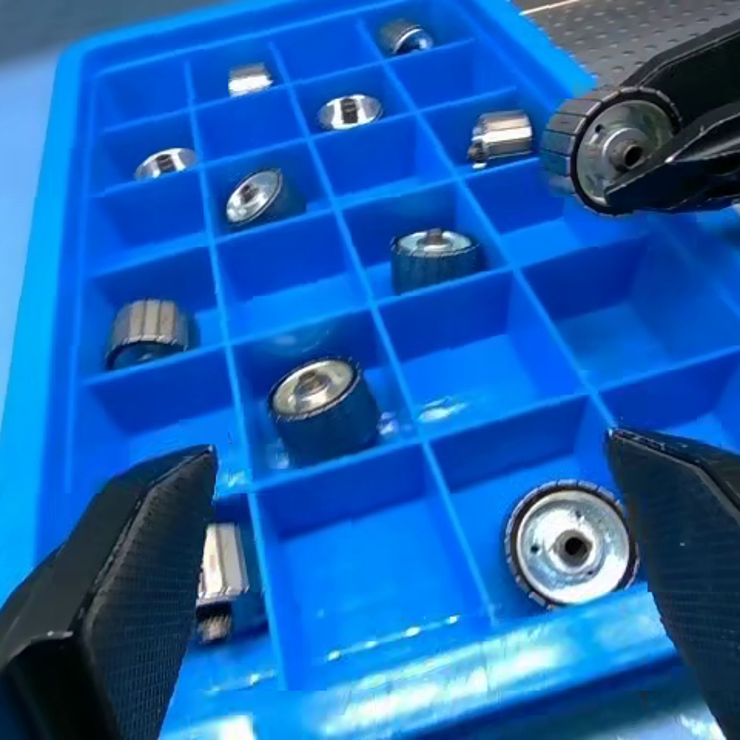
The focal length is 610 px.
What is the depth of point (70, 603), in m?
0.062
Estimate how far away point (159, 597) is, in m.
0.078
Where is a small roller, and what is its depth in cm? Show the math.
Position in the image: (322, 404)
Opposite edges: (278, 428), (369, 391)
Size in the image = √((369 - 278)² + (428 - 391)²) = 98 px
Real size ≈ 3.2 cm
Depth = focal length × real size / size in the image = 610 × 3.2 / 98 = 19.9 cm
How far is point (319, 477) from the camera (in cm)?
17.6
